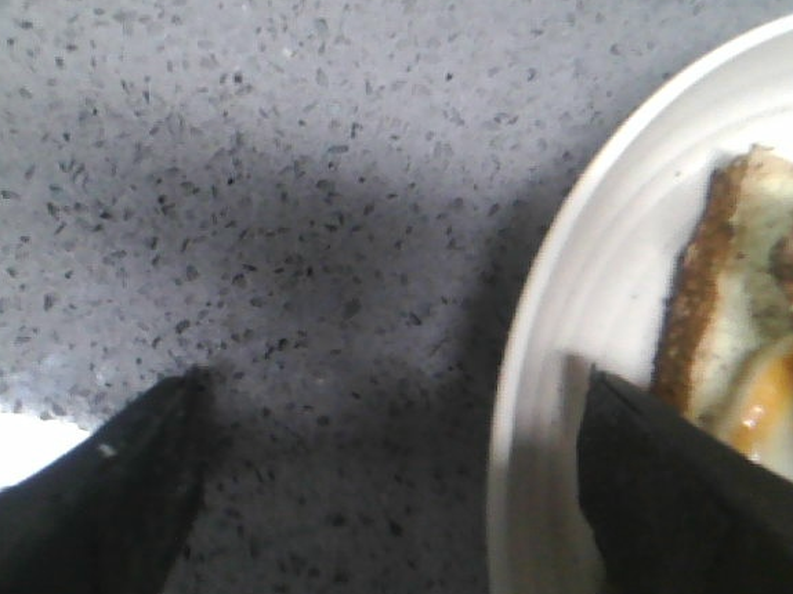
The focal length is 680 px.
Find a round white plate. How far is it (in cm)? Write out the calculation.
Location: (593, 301)
Opposite edges: (490, 579), (788, 17)
Span in pixels = √((788 - 490)² + (579 - 17)²) = 636 px
Physical span ≈ 11.3 cm
Distance from the camera = focal length · physical span / span in pixels = 680 · 11.3 / 636 = 12.1 cm
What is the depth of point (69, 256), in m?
0.125
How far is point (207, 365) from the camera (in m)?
0.126
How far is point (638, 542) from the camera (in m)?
0.092
